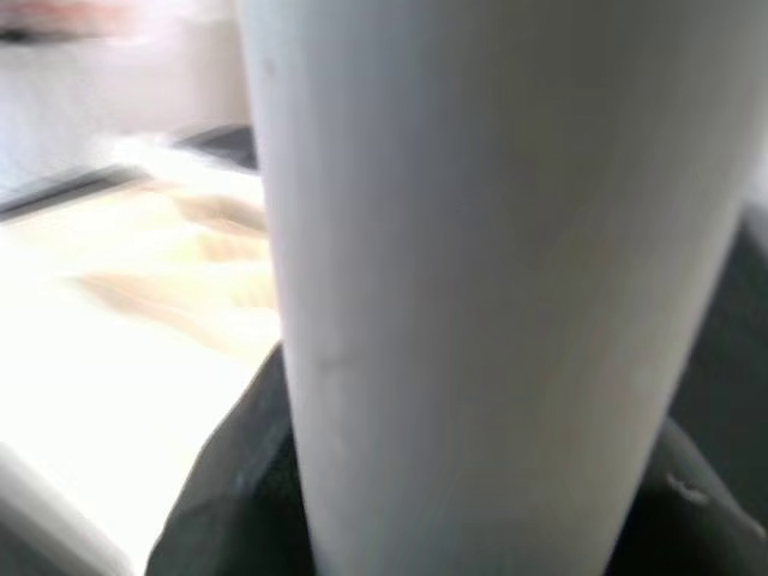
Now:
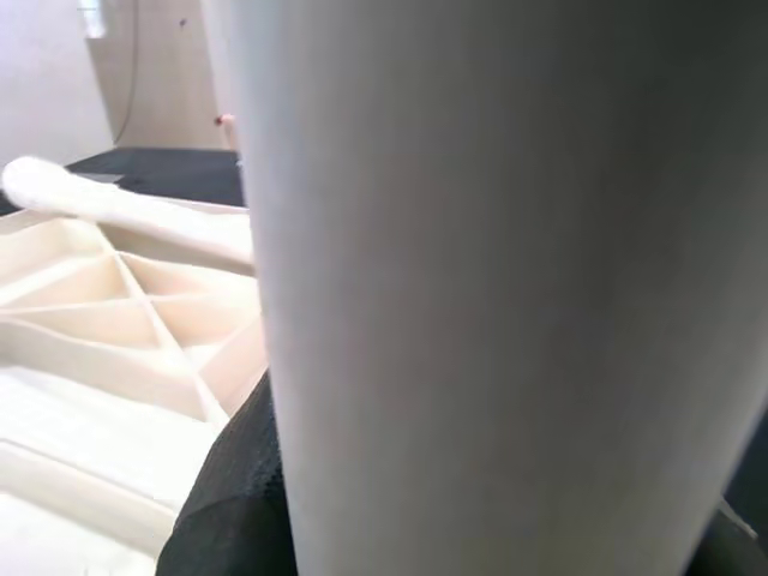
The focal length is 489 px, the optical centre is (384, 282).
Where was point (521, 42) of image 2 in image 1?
out of view
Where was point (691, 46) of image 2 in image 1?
out of view
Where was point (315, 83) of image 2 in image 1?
out of view
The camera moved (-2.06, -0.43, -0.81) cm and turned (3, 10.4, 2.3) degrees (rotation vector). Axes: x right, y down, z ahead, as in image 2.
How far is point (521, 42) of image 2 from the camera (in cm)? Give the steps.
Match in image 1: out of view, so can't triangulate
Depth ≈ 3.8 cm
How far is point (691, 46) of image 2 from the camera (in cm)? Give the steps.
Match in image 1: out of view, so can't triangulate
Depth ≈ 3.8 cm
